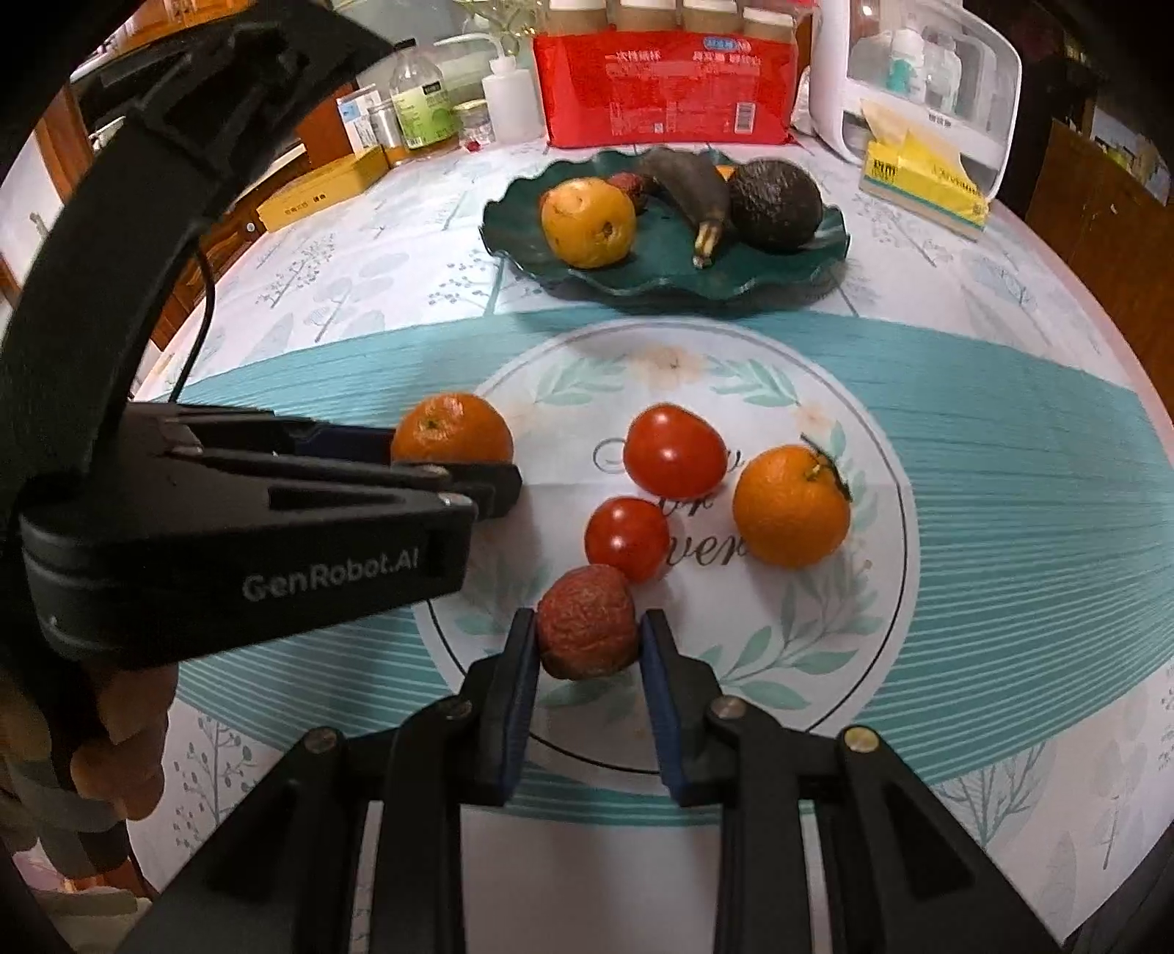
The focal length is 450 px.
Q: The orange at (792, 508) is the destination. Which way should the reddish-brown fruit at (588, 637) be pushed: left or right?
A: right
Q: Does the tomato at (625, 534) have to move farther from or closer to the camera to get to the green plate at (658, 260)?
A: farther
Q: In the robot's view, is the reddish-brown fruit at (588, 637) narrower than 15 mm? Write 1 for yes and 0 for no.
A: 0
